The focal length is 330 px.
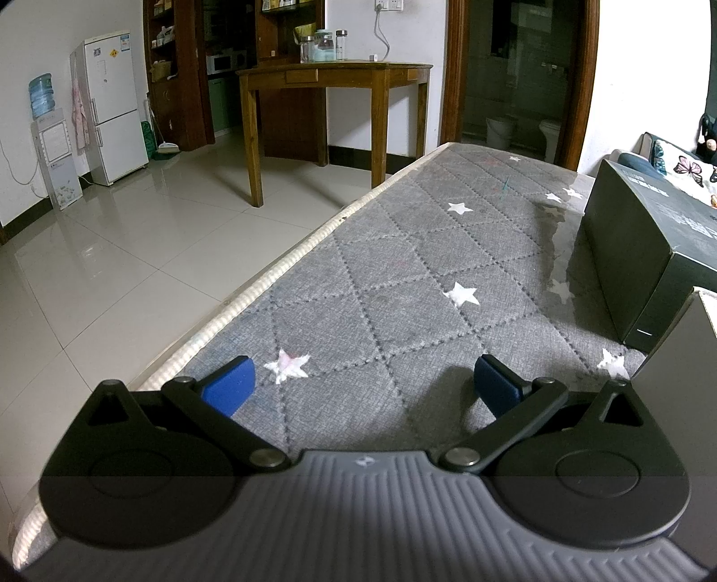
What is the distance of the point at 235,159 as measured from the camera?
8.219ft

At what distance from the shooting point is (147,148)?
2.625 m

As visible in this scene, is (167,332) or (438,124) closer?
(167,332)

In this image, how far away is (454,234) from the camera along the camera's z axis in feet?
0.860

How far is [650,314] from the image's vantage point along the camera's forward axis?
14.5 cm

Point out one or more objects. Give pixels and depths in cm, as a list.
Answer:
- dark box (637,251): 16.2 cm

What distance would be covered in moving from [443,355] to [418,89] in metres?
2.008

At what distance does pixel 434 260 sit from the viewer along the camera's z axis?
0.233 metres

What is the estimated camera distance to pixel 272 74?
1.282m

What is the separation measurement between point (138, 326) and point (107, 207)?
1557mm

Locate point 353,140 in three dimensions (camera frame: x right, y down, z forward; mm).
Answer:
(-85, -980, 2174)

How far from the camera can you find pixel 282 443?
0.128m

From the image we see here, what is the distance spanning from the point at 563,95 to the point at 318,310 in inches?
153.99

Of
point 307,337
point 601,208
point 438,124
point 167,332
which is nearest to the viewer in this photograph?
point 307,337

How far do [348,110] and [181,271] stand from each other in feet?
4.937

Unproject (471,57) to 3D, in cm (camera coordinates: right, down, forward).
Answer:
(124.7, -267.4, 319.9)

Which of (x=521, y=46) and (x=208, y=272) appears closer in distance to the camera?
(x=208, y=272)

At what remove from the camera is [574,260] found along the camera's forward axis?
0.777 feet
